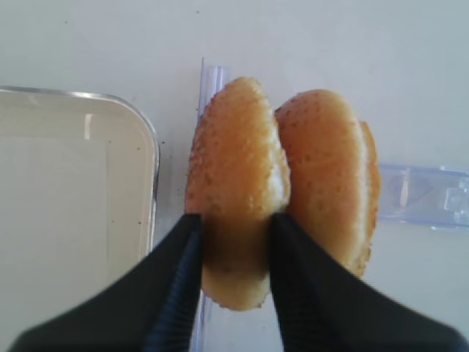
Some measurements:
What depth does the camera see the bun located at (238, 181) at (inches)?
4.3in

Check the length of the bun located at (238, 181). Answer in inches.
3.2in

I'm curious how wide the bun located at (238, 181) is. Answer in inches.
1.4in

